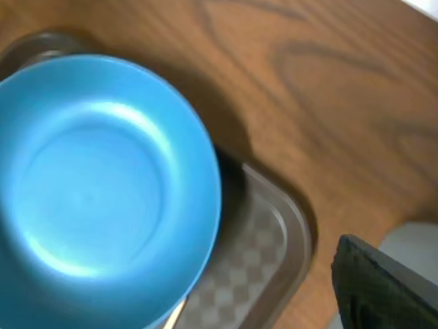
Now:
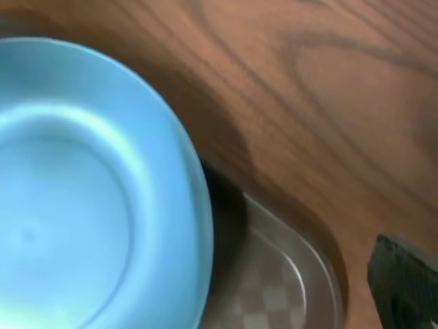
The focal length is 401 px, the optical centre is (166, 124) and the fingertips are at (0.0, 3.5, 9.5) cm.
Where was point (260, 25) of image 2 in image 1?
[256, 36]
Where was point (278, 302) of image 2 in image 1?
[267, 242]
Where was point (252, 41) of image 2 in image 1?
[250, 49]
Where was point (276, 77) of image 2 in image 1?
[268, 77]
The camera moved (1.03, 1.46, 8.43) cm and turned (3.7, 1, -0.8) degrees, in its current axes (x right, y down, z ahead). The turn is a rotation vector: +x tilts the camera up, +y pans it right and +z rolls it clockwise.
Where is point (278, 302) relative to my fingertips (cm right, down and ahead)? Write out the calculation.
Match in image 1: (267, 242)
Lens distortion: small
Corrected for the turn = (267, 242) rotated by (-3.7, -1, 0.8) degrees = (260, 272)
Shift in y = 272 − 302 = -30 px
Pixels from centre = 272 − 124 = 148 px
Depth = (focal length × move down − pixels from centre × move ahead) ÷ shift = (401 × 1.46 − 148 × 8.43) ÷ (-30) = (585.46 − 1247.64) ÷ (-30) = -662.18 ÷ (-30) = 22.1 cm
Right of the camera = (x − centre x) × depth ÷ focal length = (278 − 166) × 22.1 ÷ 401 = 6.2 cm
Down from the camera = (y − centre y) × depth ÷ focal length = (302 − 124) × 22.1 ÷ 401 = 9.8 cm
Offset = (right, down, depth) − fingertips = (6.2, 9.8, 22.1) − (0.0, 3.5, 9.5) = (6.2, 6.3, 12.6) cm
Between the fingers? no
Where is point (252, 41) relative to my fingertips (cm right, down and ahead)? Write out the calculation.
Match in image 1: (250, 49)
Lens distortion: small
Corrected for the turn = (250, 49) rotated by (-3.7, -1, 0.8) degrees = (243, 77)
Shift in y = 77 − 41 = 36 px
Pixels from centre = 77 − 124 = -47 px
Depth = (focal length × move down − pixels from centre × move ahead) ÷ shift = (401 × 1.46 − (-47) × 8.43) ÷ 36 = (585.46 − (-396.21)) ÷ 36 = 981.67 ÷ 36 = 27.3 cm
Right of the camera = (x − centre x) × depth ÷ focal length = (252 − 166) × 27.3 ÷ 401 = 5.9 cm
Down from the camera = (y − centre y) × depth ÷ focal length = (41 − 124) × 27.3 ÷ 401 = -5.7 cm
Offset = (right, down, depth) − fingertips = (5.9, -5.7, 27.3) − (0.0, 3.5, 9.5) = (5.9, -9.2, 17.8) cm
Between the fingers? no
